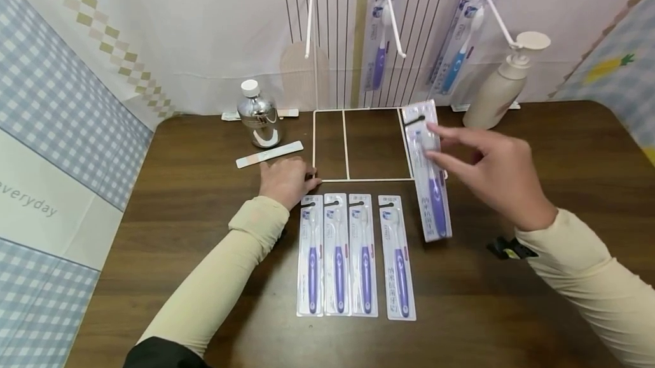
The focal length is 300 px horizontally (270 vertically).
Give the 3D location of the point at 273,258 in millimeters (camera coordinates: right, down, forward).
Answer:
(-93, 142, 521)

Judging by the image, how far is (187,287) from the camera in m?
0.37

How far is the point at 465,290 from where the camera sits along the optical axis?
0.48 m

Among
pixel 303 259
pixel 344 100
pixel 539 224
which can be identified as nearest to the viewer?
pixel 539 224

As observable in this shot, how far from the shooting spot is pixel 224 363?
0.44 meters

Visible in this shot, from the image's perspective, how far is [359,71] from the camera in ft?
1.97

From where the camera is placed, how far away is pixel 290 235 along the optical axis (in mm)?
536

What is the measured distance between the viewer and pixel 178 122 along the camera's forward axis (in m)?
0.69

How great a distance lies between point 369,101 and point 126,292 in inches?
24.26

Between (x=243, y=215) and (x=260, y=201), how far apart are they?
34 mm

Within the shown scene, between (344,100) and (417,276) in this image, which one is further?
(344,100)

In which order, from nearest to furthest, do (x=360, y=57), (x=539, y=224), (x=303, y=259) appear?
(x=539, y=224)
(x=303, y=259)
(x=360, y=57)

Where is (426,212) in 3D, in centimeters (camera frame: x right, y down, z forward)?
(14.5, 4.7, 45.7)

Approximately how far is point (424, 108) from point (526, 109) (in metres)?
0.43

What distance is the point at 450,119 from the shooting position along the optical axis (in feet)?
2.21

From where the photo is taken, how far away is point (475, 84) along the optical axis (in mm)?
656

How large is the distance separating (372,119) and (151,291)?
56.9cm

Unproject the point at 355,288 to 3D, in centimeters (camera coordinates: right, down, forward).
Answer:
(4.3, 18.0, 48.0)

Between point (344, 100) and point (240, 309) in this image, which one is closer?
point (240, 309)

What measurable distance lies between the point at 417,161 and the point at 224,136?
0.43 meters

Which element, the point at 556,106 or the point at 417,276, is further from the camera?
the point at 556,106

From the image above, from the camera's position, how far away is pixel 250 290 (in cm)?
49.1

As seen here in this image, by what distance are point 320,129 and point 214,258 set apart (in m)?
0.39
